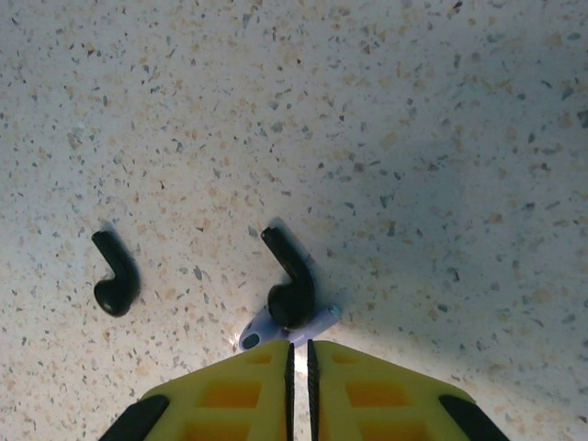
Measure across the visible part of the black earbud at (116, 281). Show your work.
Physical size ≈ 3.1 cm
Endpoints: (115, 234), (118, 316)
Size in the image = √((118 − 115)² + (316 − 234)²) = 82 px
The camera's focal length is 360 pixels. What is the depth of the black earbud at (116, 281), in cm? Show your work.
Depth = focal length × physical size ÷ size in the image = 360 × 3.1 ÷ 82 = 13.6 cm
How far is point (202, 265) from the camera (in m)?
0.128
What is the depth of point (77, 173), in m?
0.140
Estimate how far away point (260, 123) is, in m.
0.116
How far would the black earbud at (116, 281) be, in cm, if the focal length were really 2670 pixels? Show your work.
Depth = focal length × physical size ÷ size in the image = 2670 × 3.1 ÷ 82 = 100.9 cm
